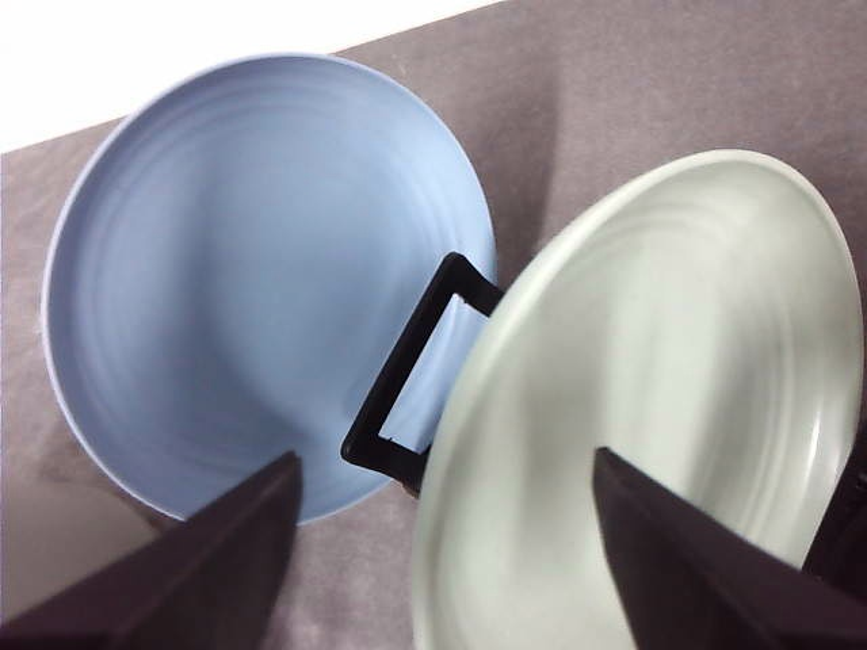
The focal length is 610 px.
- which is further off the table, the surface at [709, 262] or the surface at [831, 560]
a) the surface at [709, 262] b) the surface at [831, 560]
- a) the surface at [709, 262]
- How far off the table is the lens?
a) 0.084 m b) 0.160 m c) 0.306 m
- c) 0.306 m
